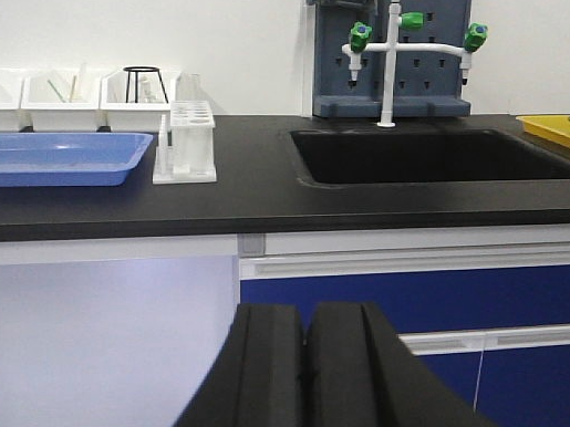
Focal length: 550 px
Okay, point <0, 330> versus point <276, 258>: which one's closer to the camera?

point <276, 258>

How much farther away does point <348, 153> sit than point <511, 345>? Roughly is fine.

39 cm

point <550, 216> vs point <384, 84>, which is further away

point <384, 84>

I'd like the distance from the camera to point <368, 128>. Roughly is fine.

130 cm

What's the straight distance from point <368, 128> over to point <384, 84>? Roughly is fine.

12 cm

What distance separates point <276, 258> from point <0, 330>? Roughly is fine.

72 cm

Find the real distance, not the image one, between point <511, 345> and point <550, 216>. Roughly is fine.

23 cm

